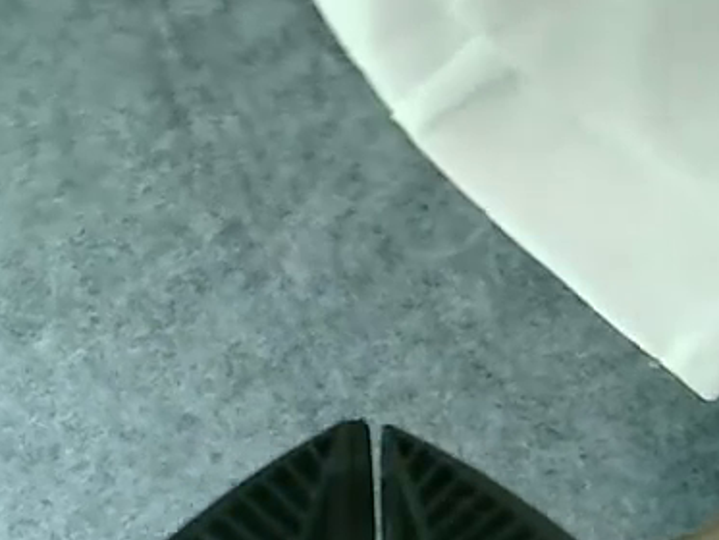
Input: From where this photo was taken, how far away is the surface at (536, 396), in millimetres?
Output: 194
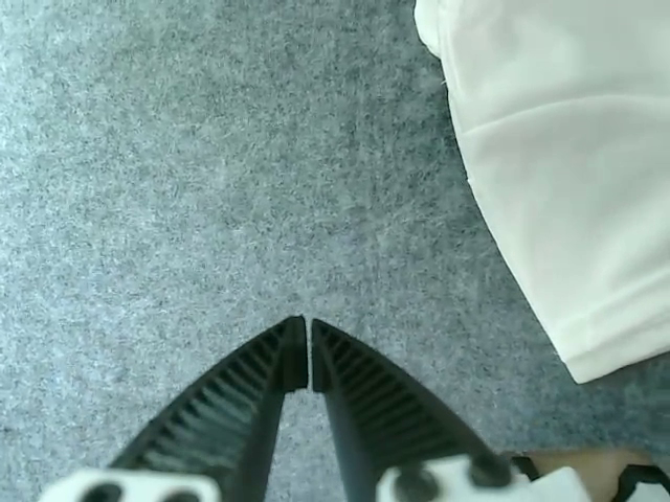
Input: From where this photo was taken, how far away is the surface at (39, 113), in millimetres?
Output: 211
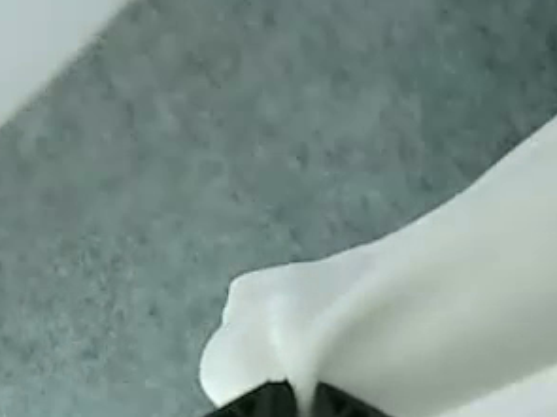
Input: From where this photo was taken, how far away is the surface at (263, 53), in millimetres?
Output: 333
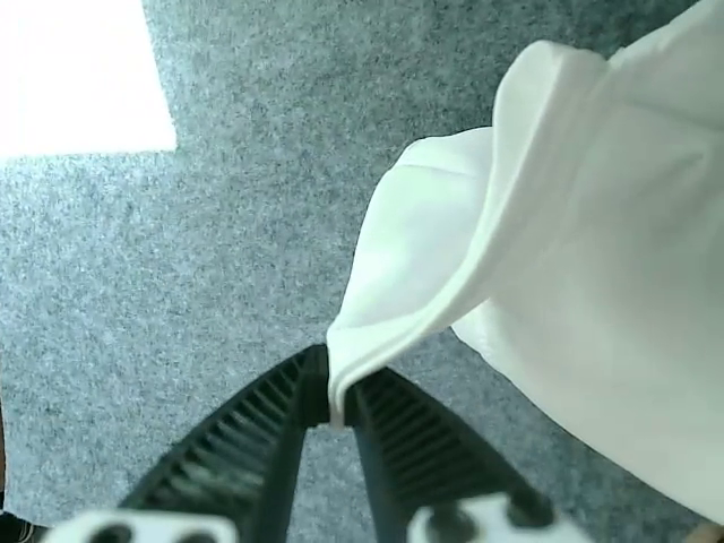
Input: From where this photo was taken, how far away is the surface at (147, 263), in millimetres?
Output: 284
